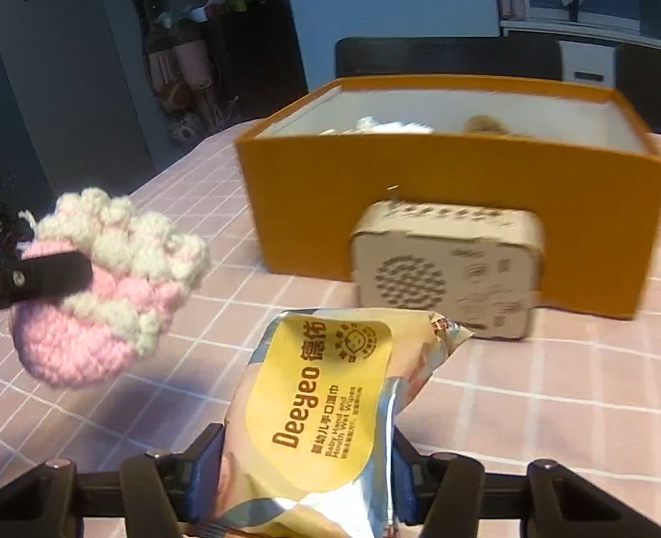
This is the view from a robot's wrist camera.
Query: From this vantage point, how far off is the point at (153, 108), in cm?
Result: 270.6 cm.
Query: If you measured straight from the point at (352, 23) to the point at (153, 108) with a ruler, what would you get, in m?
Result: Estimated: 1.486 m.
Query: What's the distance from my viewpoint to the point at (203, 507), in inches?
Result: Estimated at 3.8 in.
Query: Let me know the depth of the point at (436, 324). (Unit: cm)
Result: I'd estimate 14.4 cm.
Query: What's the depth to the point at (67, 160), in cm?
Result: 215.2 cm, roughly.
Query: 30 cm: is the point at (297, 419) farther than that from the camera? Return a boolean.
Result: false
